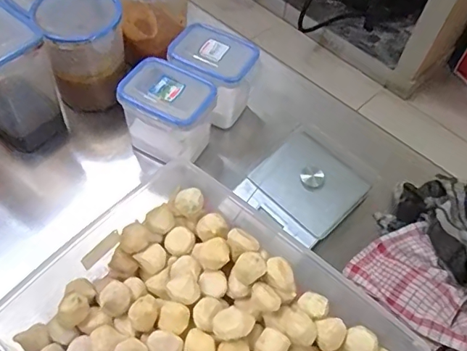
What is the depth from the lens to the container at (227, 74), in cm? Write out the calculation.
Opposite edges: (166, 55), (251, 88)
Physical span across the line of sight ≈ 14.5 cm
Span in pixels = √((251 − 166)² + (88 − 55)²) = 91 px
Focal length ≈ 470 px
Distance = focal length × physical span ÷ span in pixels = 470 × 14.5 ÷ 91 = 74.9 cm
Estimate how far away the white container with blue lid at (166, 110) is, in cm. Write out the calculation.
Opposite edges: (163, 59), (163, 162)
Physical span across the line of sight ≈ 15.4 cm
Span in pixels = 162 − 59 = 103 px
Distance = focal length × physical span ÷ span in pixels = 470 × 15.4 ÷ 103 = 70.3 cm
